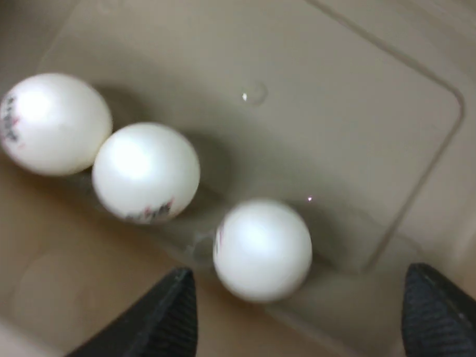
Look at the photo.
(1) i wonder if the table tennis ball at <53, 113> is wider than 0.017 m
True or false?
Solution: true
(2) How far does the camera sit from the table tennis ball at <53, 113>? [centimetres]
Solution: approximately 17.0 cm
